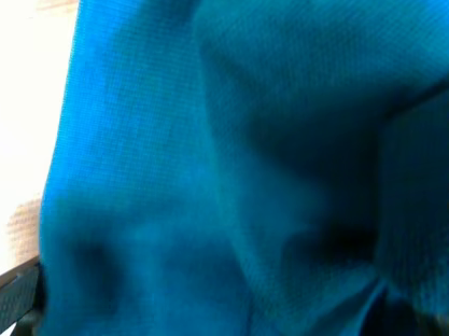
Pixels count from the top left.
Pointing the TCP at the blue cloth at pixel (320,157) means moving it in the image up.
The forward offset of the blue cloth at pixel (320,157) from the gripper's fingertips along the tool axis is 6 mm.
Measured against the claw, the blue cloth at pixel (320,157) lies right.
